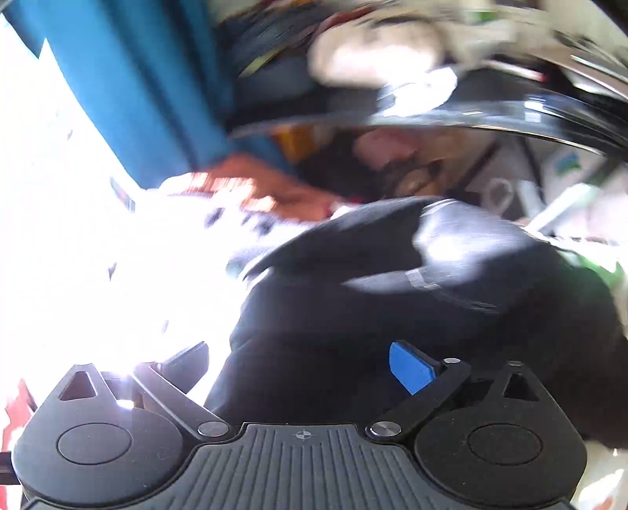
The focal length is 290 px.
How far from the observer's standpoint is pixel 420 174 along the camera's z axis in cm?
67.4

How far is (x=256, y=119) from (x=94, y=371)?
429 mm

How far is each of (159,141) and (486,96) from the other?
48.0cm

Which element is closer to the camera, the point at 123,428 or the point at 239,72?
the point at 123,428

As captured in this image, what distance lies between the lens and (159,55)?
0.309 metres

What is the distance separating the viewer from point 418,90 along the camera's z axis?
25.8cm

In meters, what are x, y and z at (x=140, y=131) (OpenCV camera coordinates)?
(-0.258, -0.230, 0.383)

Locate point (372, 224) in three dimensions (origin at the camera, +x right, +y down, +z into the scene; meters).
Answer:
(0.071, -0.050, 0.283)

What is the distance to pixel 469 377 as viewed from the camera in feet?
0.250

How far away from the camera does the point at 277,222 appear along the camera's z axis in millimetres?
377

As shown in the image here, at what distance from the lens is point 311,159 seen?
0.718 meters

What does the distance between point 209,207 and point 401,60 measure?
12.73 inches

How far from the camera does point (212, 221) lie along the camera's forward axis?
367mm

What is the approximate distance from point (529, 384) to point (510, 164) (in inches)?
36.76

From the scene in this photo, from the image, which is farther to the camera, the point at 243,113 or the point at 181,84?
the point at 243,113

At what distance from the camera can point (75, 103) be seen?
289 millimetres

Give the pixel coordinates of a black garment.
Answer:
(353, 306)

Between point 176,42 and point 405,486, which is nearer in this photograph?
point 405,486
